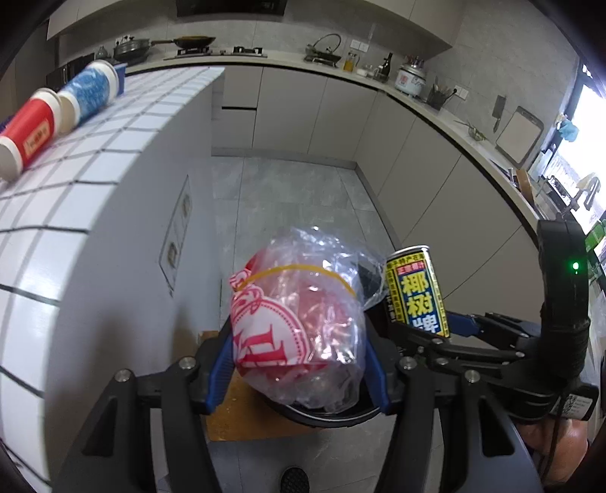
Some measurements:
**Need depth of pixel 365,417 from the camera. Answer in metres.**
about 0.22 m

**Camera-to-pixel 352,153 range in metres?**
about 1.77 m

**Depth estimate for pixel 247,94, please. Answer in metres.**
about 1.27 m

**Could you tell me how far apart pixel 219,127 and pixel 352,153 really are in metres?**
about 1.10 m

**Which has the larger depth value, pixel 195,316 or pixel 219,127?**
pixel 219,127

**what depth is pixel 246,243 at
Answer in metres.**
about 1.21 m

**how far apart pixel 247,94 and pixel 365,417
Answer in metres.**
about 1.73 m

**Range to pixel 486,223 in metres?**
about 0.70 m

